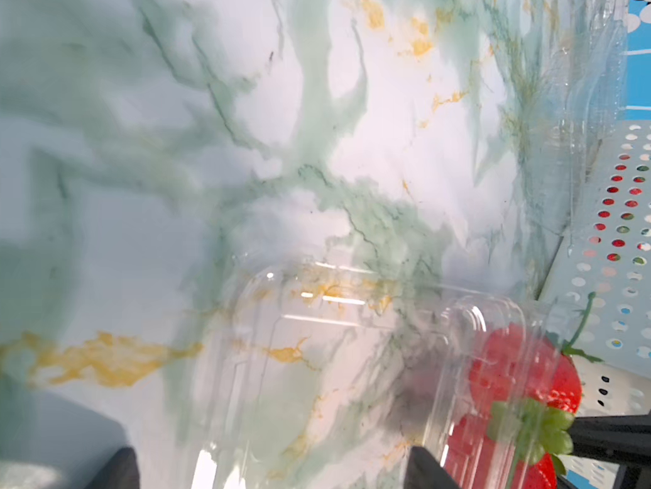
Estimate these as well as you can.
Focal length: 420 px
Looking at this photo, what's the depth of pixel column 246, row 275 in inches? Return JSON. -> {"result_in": 4.5}
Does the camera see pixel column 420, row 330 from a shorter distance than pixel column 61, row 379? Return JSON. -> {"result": false}
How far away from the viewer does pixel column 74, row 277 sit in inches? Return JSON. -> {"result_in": 3.0}
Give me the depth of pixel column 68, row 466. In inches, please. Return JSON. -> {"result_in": 3.2}
